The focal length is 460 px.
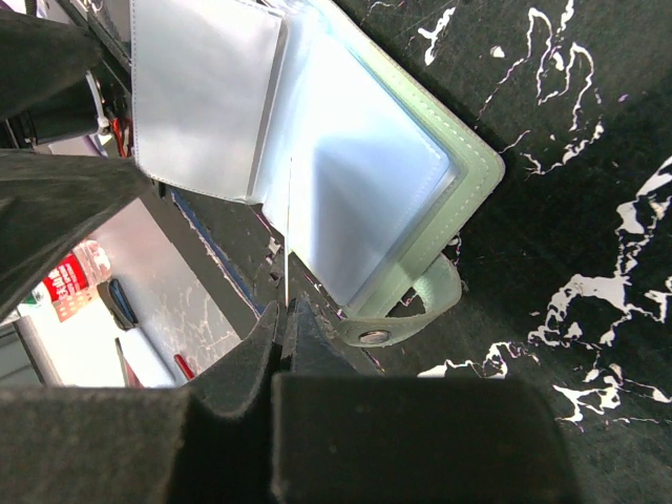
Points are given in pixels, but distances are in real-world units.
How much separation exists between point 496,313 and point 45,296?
0.610 metres

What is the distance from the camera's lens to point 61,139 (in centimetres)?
32.2

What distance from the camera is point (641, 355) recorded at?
120mm

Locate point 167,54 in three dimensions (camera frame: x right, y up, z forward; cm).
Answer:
(-6.1, 7.1, 16.1)

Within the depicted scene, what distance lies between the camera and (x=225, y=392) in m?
0.073

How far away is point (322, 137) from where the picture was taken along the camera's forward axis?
16.5cm

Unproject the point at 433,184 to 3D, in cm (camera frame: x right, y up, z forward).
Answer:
(2.9, 2.0, 13.8)

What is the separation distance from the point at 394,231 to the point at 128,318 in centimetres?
57.9

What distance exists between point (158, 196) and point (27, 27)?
195 mm

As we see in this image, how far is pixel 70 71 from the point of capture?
0.566 feet

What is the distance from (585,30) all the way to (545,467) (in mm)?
103

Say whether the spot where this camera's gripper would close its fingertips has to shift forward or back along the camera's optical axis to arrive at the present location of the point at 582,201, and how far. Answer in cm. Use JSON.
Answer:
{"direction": "back", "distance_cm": 3.2}

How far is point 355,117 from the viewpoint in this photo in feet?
0.494

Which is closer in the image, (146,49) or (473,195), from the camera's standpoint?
(473,195)

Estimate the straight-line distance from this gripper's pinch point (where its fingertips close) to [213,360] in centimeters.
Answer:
29.2

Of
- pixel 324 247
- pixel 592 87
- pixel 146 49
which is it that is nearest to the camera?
pixel 592 87

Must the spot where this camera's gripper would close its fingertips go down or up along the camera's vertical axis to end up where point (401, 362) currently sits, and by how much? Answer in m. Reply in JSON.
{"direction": "down", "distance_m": 0.029}

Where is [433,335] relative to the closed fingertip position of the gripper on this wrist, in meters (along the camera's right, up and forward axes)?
(0.053, -0.013, 0.028)

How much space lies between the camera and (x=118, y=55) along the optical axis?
31.4cm

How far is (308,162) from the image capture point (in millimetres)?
176

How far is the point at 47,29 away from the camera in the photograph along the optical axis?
15.9cm

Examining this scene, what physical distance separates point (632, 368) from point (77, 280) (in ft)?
2.118

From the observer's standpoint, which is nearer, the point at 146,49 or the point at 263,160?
the point at 146,49

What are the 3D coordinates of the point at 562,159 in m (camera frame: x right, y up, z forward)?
(0.056, 0.023, 0.116)

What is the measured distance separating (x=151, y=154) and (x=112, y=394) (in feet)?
0.597

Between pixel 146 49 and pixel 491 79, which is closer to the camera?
pixel 491 79

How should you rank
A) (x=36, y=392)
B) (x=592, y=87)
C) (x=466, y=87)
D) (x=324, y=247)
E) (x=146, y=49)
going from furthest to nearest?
(x=324, y=247)
(x=146, y=49)
(x=466, y=87)
(x=592, y=87)
(x=36, y=392)
